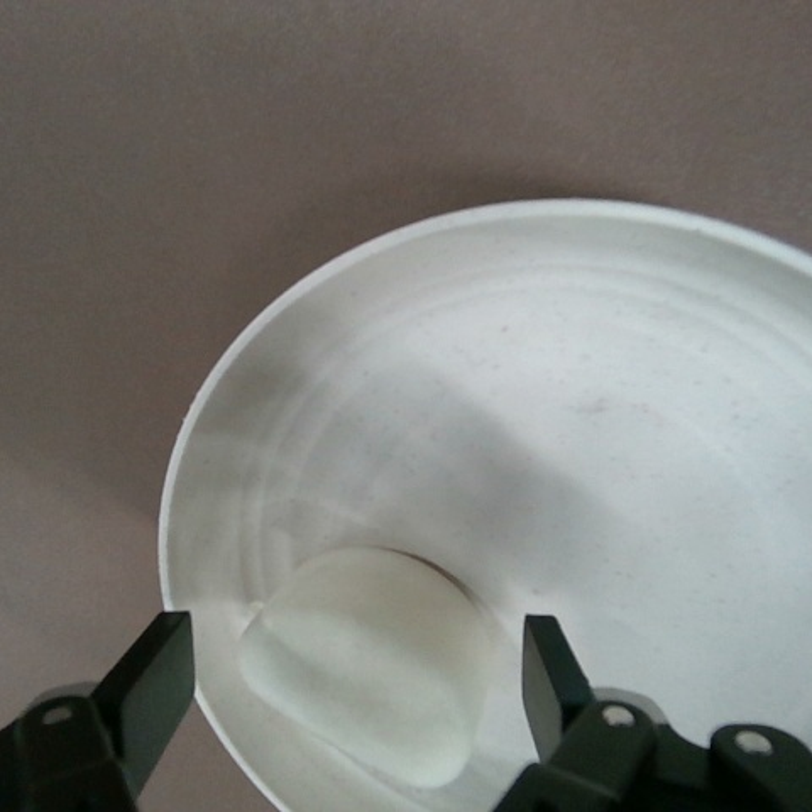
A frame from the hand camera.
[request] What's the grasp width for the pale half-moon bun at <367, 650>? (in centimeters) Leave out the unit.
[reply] 6.1
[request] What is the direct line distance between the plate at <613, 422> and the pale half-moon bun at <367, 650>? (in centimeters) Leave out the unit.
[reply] 8.1
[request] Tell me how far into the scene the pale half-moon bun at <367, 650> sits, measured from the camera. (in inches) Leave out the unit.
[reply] 6.3
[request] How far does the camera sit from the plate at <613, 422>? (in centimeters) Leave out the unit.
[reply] 15.5
